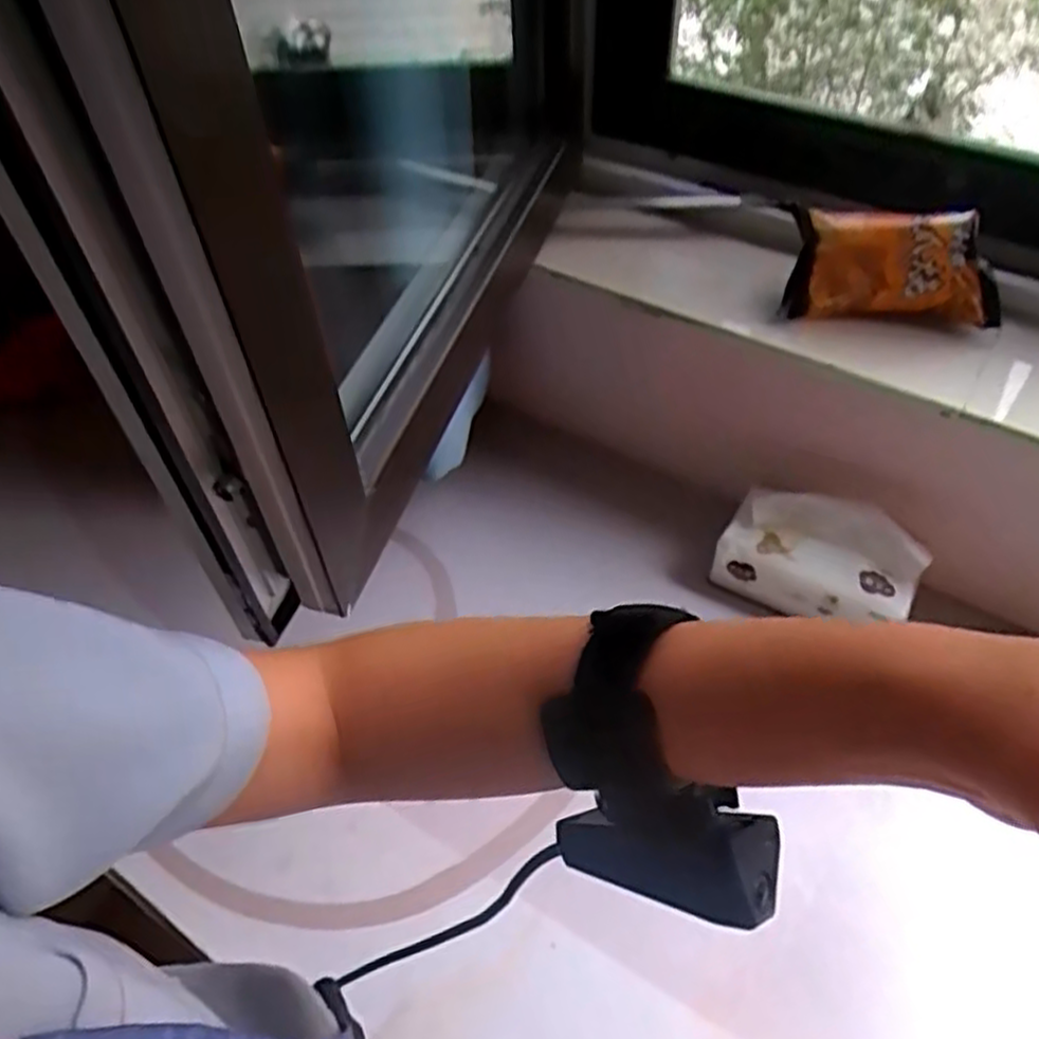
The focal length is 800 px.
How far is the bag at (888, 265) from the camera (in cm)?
62.9
